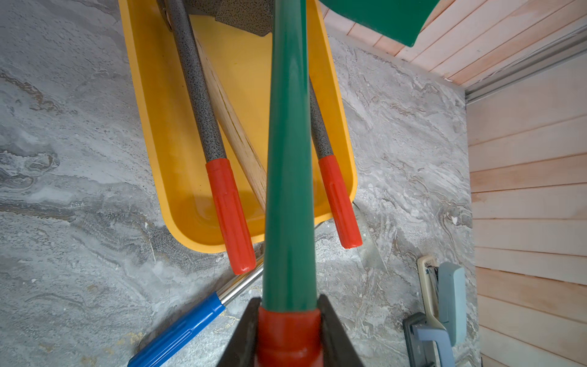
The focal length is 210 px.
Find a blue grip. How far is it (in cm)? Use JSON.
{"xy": [180, 333], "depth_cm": 23.9}
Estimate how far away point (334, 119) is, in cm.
29.8
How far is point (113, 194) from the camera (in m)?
0.25
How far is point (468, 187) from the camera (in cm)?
50.4
